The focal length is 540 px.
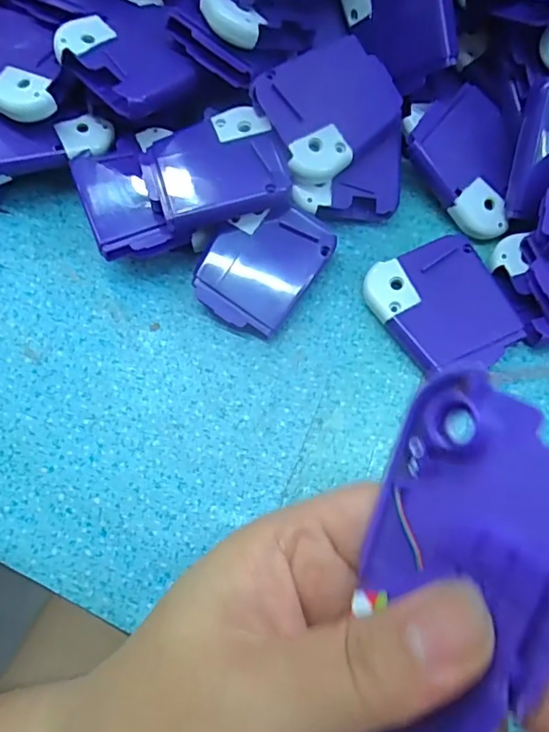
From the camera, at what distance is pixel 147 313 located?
0.827 feet

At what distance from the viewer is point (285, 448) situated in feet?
0.763

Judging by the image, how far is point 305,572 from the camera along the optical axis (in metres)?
0.135

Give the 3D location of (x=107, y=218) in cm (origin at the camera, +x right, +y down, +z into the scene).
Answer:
(-7.4, -6.6, 23.9)

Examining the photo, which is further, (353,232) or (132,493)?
(353,232)

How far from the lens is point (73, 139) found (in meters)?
0.254

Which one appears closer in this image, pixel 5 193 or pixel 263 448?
pixel 263 448

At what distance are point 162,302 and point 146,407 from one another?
0.167 ft

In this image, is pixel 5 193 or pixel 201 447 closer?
pixel 201 447

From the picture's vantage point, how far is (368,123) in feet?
0.788

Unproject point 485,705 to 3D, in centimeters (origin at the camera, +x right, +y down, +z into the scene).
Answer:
(4.2, 6.7, 10.7)

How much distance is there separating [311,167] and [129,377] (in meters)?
0.124

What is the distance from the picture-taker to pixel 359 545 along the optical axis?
13.6 cm

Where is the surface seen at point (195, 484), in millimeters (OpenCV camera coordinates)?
(-34, 50, 230)

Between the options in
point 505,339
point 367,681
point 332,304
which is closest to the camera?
point 367,681

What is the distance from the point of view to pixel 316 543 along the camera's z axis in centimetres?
13.6

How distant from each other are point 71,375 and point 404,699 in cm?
19.5

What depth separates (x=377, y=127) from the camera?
24.1 centimetres

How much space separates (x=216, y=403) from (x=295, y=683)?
0.473ft

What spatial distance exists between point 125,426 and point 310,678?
6.10 inches

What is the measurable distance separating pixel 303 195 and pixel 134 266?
0.289 feet

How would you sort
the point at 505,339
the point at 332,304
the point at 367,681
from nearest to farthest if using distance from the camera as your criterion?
the point at 367,681, the point at 505,339, the point at 332,304

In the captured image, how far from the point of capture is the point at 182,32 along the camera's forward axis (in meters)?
0.231
